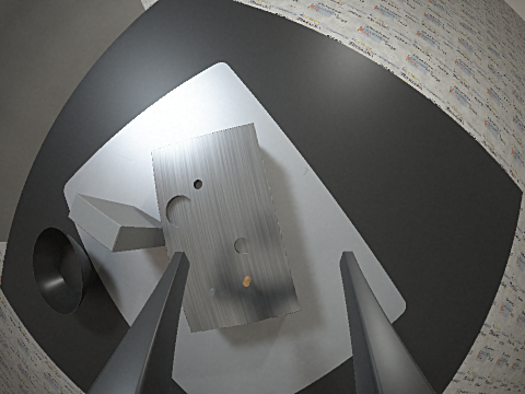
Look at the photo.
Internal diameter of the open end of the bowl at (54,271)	10.2 centimetres
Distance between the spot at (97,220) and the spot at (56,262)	19.1 centimetres
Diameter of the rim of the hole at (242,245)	1.4 centimetres
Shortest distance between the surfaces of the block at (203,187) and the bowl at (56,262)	11.6 centimetres
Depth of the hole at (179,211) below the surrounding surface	0.6 centimetres
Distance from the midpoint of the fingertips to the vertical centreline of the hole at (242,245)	1.8 centimetres
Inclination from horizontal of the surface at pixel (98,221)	0°
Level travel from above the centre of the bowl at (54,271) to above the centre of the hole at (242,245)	23.5 centimetres
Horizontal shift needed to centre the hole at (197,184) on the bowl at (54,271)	21.4 centimetres
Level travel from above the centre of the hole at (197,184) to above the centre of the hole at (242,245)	6.4 centimetres
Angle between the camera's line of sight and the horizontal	82°
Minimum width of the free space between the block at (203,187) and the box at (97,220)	0.9 centimetres
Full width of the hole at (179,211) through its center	2.7 centimetres
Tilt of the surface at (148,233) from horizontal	90°
